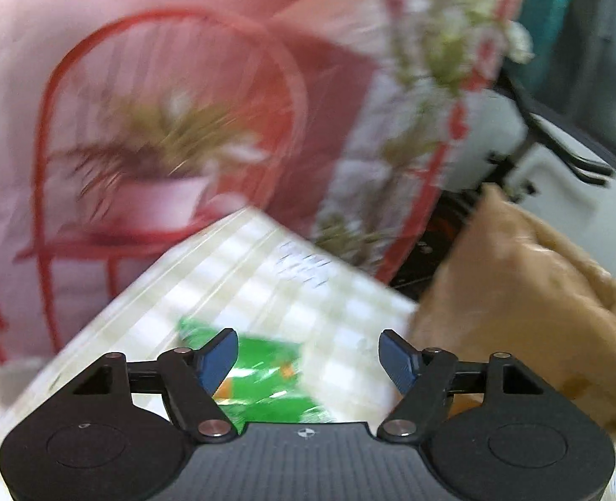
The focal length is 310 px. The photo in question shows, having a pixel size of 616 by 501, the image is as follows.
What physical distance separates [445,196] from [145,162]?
98.1cm

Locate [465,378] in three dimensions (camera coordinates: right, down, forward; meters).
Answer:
(0.051, 0.041, 0.087)

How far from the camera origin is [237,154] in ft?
1.554

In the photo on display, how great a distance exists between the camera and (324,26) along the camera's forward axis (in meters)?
0.386

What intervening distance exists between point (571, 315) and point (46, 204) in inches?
23.14

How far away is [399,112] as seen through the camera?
58.1 cm

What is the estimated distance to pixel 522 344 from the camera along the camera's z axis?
0.594 ft

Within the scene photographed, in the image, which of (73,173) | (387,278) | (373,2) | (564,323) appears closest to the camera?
(564,323)

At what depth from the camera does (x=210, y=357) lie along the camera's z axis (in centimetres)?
10.8

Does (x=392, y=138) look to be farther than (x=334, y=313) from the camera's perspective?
Yes

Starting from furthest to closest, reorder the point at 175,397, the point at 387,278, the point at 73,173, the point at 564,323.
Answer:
the point at 387,278 → the point at 73,173 → the point at 564,323 → the point at 175,397

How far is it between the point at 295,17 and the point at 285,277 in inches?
14.79

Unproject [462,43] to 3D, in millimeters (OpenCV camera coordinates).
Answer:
(343, -463, 524)

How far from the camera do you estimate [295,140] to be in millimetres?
514

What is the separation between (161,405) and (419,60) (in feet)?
2.227

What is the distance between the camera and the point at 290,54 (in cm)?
39.7

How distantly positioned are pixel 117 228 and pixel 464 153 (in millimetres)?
1361

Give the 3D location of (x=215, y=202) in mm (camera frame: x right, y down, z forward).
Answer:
(-156, -81, 510)

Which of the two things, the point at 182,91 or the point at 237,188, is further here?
the point at 237,188

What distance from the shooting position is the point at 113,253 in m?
0.440

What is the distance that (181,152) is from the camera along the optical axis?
41.6cm

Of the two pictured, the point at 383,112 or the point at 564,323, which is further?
the point at 383,112

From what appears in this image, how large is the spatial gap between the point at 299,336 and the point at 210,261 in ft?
0.515
